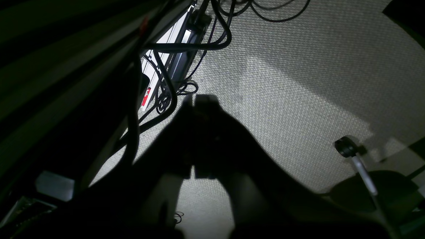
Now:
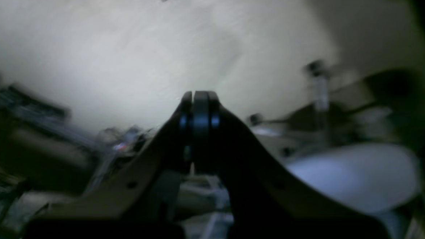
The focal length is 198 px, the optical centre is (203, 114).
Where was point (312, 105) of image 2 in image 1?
[352, 179]
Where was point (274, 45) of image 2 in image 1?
[288, 130]
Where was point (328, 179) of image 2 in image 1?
out of view
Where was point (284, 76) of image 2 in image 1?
[309, 156]
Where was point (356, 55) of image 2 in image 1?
[394, 125]
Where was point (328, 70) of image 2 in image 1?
[362, 144]
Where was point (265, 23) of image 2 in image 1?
[271, 113]
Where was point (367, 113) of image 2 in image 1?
out of view
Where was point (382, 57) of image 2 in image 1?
out of view
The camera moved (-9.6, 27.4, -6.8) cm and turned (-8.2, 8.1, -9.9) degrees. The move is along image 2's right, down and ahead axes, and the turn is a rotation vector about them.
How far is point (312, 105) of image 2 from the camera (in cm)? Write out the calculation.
Match in image 1: (352, 179)
Lens distortion: small
With the camera's turn undone = (352, 179) rotated by (8.2, -8.1, 9.9) degrees = (298, 164)
Shift in y = 164 - 105 = 59 px
Pixels from centre = 164 - 114 = 50 px
Depth = (focal length * move down - pixels from centre * move ahead) / shift = (198 * 27.4 - 50 * (-6.8)) / 59 = (5425.2 - (-340)) / 59 = 5765.2 / 59 = 97.7 cm
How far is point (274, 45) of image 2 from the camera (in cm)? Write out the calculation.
Match in image 1: (288, 130)
Lens distortion: small
With the camera's turn undone = (288, 130) rotated by (8.2, -8.1, 9.9) degrees = (255, 113)
Shift in y = 113 - 45 = 68 px
Pixels from centre = 113 - 114 = -1 px
Depth = (focal length * move down - pixels from centre * move ahead) / shift = (198 * 27.4 - (-1) * (-6.8)) / 68 = (5425.2 - 6.8) / 68 = 5418.4 / 68 = 79.7 cm
